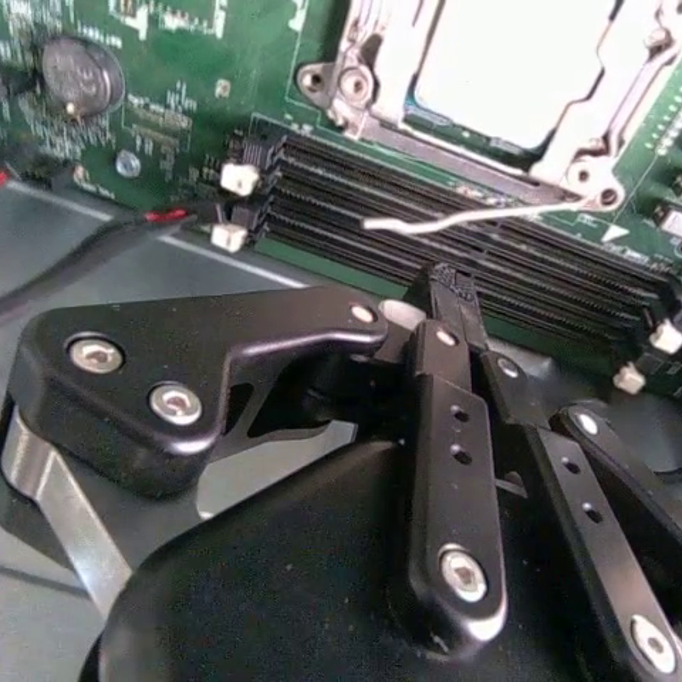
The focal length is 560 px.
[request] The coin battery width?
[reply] about 2.4 centimetres
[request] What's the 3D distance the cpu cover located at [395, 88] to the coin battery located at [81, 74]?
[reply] about 9.2 centimetres
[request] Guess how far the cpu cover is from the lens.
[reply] about 15.3 centimetres
